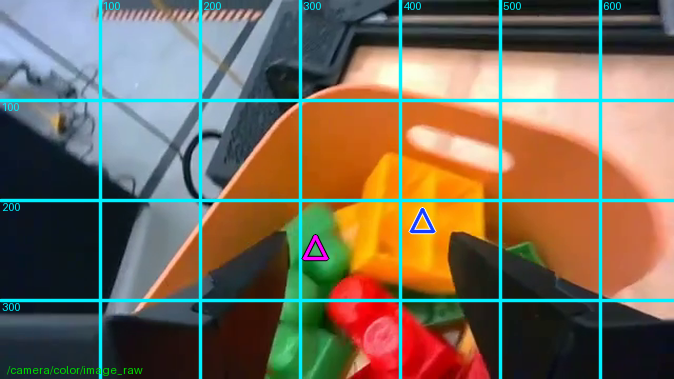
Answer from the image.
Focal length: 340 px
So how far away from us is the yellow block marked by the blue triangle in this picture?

Approx. 19.0 cm

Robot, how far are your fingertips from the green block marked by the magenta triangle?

Approx. 8.9 cm

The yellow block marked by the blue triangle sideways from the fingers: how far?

Right by 3.6 cm

